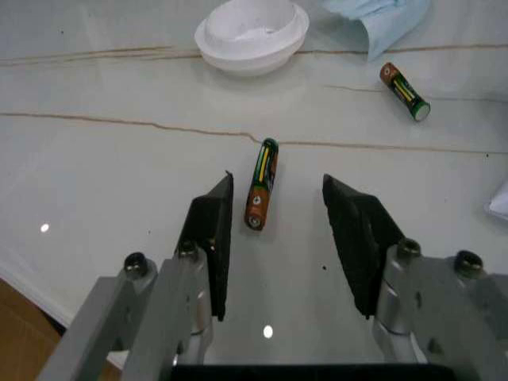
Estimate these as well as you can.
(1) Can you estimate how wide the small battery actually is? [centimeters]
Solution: 1cm
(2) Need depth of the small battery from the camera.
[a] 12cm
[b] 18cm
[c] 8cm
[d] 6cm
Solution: a
